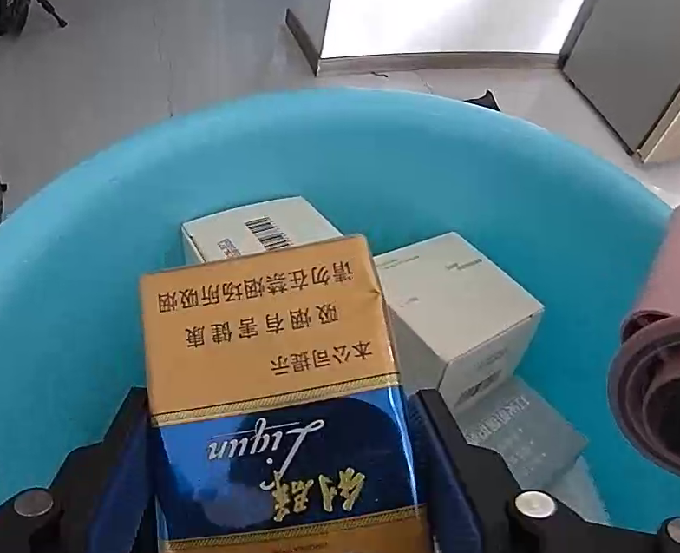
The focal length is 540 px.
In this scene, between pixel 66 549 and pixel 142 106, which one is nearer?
pixel 66 549

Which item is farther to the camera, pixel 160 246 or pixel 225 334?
pixel 160 246

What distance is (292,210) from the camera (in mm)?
193

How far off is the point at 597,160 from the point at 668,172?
1830 millimetres

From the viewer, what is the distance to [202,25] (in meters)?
1.595

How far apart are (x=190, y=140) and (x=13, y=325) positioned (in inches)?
3.38

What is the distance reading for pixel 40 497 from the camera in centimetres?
7.1

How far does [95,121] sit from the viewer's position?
1.286 metres

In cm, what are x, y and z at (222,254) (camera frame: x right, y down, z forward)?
(-3.8, -0.7, 17.0)

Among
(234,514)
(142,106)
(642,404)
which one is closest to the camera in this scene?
(234,514)

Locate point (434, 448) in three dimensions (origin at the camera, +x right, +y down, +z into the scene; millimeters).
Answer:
(19, 33, 97)

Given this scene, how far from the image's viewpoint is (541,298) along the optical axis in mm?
229

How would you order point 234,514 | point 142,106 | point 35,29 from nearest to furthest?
point 234,514 < point 142,106 < point 35,29

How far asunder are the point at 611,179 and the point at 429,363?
0.359 feet

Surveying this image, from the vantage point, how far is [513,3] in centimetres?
150.7

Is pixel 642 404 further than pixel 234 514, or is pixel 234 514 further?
pixel 642 404

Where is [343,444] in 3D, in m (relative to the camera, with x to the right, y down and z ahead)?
(0.001, 0.033, 0.100)

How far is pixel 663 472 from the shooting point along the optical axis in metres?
0.190

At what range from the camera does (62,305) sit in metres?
0.147

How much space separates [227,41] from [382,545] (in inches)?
67.50

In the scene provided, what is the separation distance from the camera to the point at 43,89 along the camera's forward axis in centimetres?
131.9

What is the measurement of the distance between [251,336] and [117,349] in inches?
3.39

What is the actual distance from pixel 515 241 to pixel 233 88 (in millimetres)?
1381
